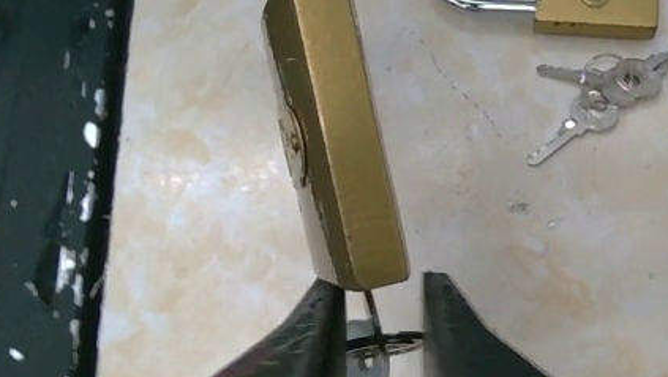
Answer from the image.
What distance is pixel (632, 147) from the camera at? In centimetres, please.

I'd say 26.0 centimetres.

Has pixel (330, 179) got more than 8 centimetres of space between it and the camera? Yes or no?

yes

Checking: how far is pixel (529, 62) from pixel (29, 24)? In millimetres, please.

I'd say 233 millimetres.

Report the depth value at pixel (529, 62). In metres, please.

It's 0.283 metres away.

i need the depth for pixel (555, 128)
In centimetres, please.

Depth: 26.9 centimetres.

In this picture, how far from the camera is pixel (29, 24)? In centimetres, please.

It's about 33.7 centimetres away.

